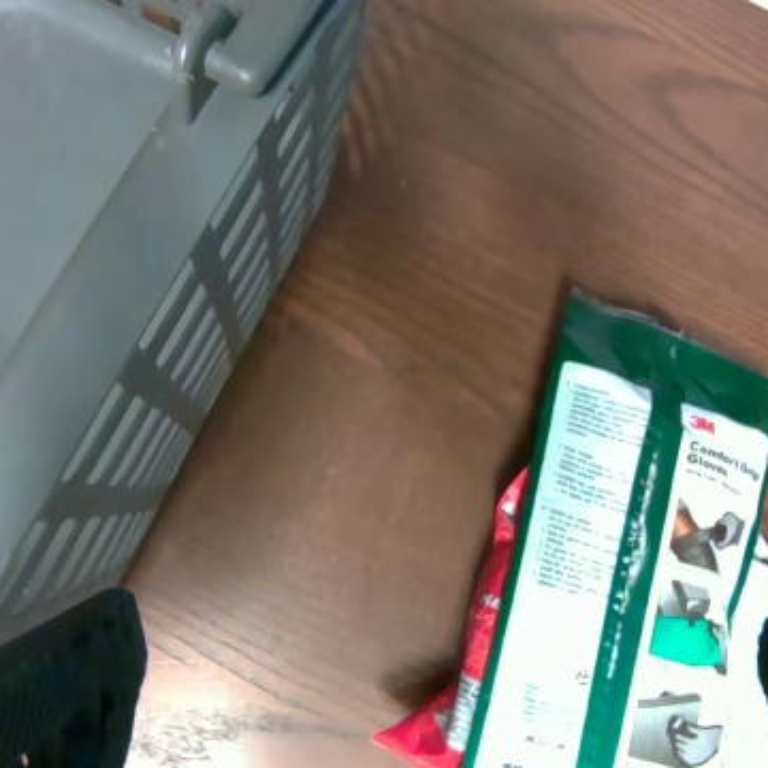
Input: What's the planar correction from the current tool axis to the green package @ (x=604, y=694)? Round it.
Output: right 8 cm, down 21 cm
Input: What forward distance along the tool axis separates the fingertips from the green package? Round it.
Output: 16 cm
